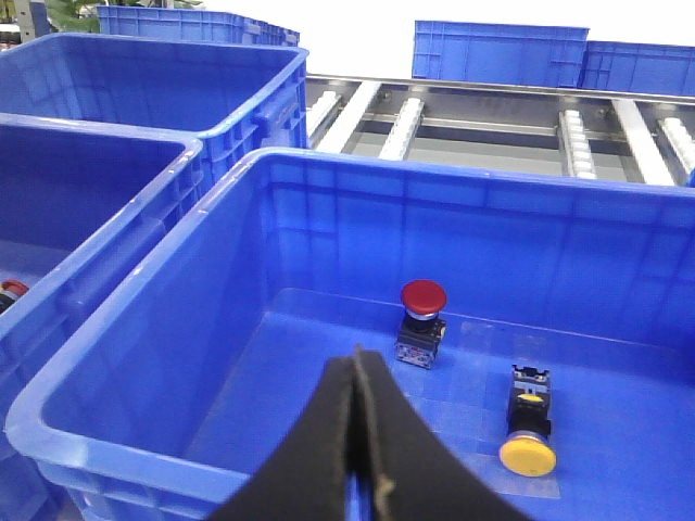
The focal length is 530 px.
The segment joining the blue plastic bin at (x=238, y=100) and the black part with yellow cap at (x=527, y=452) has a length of 61.8 centimetres.
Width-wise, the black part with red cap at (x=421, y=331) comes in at 3.7 centimetres.
